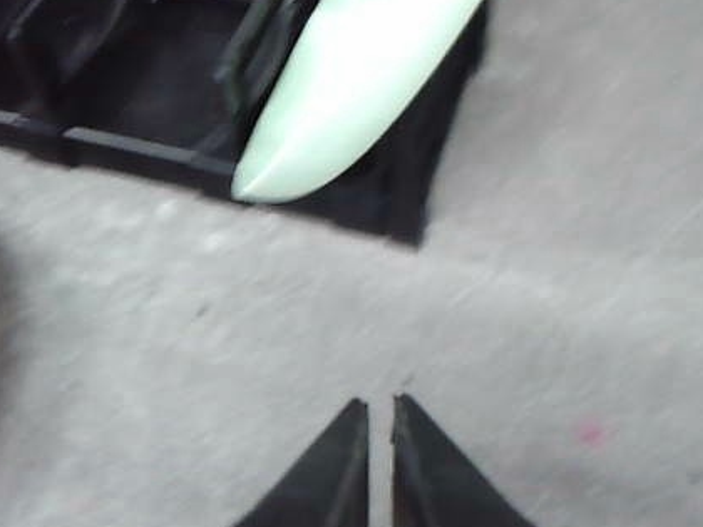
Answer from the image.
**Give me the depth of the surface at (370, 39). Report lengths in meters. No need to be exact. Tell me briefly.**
The z-distance from the camera to the surface at (370, 39) is 0.20 m.

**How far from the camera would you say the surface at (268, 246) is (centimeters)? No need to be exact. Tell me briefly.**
The camera sees the surface at (268, 246) at a depth of 32 cm.

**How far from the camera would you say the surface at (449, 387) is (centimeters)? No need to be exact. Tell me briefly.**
From the viewpoint of this photo, the surface at (449, 387) is 28 cm away.

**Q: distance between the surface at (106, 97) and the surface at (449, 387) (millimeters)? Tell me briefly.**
The surface at (106, 97) and the surface at (449, 387) sit about 216 mm from each other.

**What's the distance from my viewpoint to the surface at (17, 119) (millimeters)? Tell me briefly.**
From where the picture was taken, the surface at (17, 119) is about 342 mm away.

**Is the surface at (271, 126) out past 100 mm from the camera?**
Yes.

